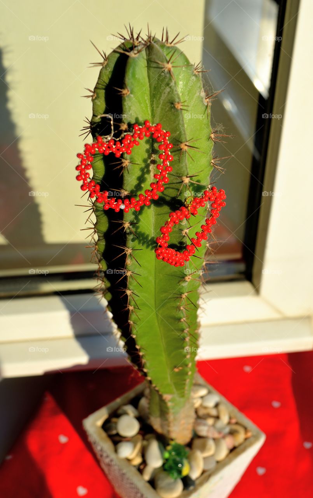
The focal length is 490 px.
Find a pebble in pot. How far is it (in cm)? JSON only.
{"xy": [153, 454], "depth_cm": 37.4}
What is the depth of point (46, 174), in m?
0.461
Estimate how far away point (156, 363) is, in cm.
34.2
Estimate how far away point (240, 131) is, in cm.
45.4
